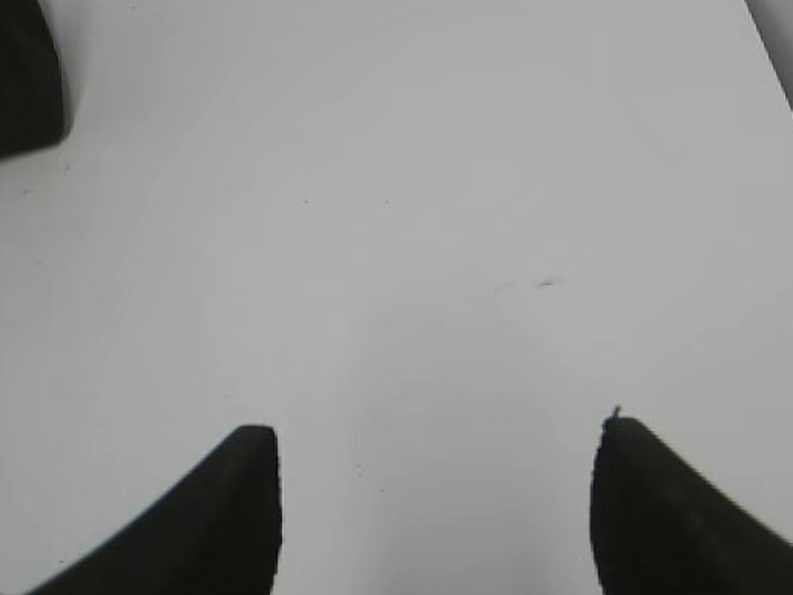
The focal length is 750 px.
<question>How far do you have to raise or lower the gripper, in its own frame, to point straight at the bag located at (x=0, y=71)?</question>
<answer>1.2 inches up</answer>
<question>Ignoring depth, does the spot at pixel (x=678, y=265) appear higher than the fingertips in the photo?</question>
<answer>yes</answer>
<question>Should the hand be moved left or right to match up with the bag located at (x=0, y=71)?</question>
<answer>left</answer>
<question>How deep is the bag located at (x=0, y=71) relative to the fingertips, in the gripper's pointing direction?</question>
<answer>12.9 inches</answer>
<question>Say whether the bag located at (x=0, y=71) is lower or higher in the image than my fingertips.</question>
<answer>higher</answer>
